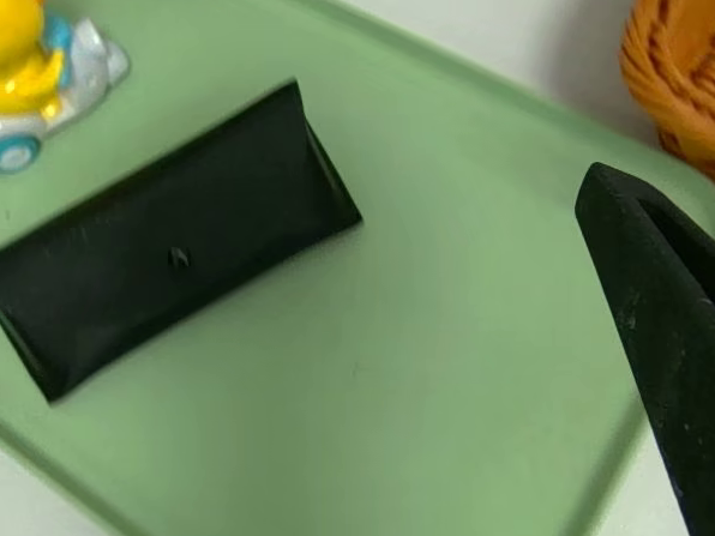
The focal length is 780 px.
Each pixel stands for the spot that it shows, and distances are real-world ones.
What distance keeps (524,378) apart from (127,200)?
186mm

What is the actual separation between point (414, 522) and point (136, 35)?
276 millimetres

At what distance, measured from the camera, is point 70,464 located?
0.330m

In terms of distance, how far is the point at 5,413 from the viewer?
33.4 cm

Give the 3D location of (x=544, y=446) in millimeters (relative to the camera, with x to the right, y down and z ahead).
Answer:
(74, 73, 344)

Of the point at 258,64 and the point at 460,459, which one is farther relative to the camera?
the point at 258,64

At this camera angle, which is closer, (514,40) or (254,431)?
(254,431)

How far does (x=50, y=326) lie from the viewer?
315mm

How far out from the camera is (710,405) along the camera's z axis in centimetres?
9.3

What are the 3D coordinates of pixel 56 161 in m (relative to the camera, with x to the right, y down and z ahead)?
(-0.152, -0.054, 0.374)

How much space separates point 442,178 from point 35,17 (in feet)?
0.651

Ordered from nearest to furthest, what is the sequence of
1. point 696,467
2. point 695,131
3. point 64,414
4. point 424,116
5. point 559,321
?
point 696,467
point 695,131
point 64,414
point 559,321
point 424,116

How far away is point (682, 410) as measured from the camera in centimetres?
10.0

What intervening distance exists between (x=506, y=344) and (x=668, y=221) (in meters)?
0.249

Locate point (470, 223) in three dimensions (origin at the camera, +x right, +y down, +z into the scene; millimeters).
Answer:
(50, -21, 373)

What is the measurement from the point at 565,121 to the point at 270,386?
0.610ft

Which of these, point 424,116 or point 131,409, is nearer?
point 131,409

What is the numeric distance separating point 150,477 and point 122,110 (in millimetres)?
183

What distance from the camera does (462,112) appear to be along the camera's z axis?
0.392 m

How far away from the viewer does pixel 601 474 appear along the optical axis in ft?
1.120

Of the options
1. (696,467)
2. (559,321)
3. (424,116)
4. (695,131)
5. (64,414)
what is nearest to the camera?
(696,467)

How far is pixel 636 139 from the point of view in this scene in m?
0.392

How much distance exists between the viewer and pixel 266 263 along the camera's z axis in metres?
0.345
